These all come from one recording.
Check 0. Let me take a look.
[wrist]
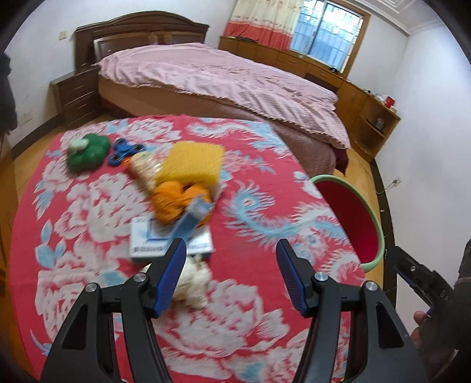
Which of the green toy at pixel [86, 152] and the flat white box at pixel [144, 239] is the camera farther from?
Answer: the green toy
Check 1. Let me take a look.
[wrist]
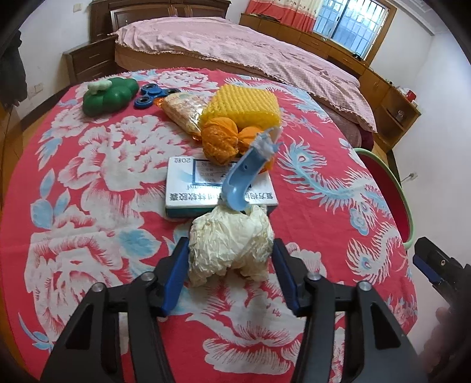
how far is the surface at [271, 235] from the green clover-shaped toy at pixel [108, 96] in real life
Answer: approx. 25.9 cm
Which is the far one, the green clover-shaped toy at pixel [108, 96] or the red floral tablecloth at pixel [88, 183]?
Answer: the green clover-shaped toy
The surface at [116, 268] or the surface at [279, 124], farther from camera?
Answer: the surface at [279, 124]
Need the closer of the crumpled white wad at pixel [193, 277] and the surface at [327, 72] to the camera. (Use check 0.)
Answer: the crumpled white wad at pixel [193, 277]
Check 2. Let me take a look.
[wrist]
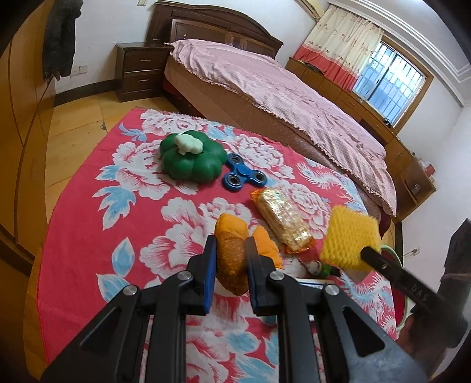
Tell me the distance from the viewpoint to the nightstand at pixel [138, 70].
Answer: approx. 106.8 cm
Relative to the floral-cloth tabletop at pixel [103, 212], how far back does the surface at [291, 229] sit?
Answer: approx. 5.4 cm
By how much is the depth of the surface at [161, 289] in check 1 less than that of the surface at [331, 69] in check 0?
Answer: 207.4 cm
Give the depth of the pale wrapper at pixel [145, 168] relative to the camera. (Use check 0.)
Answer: approx. 23.3 cm
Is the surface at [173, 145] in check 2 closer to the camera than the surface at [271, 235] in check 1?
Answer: nope
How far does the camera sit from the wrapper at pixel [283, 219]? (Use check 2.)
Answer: approx. 21.6 cm
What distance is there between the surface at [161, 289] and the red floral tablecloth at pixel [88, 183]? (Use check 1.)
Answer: approx. 13.7 cm
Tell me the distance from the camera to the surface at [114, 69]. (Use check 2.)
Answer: approx. 111.1 cm
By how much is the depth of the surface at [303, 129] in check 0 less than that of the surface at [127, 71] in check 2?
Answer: 30.8 cm
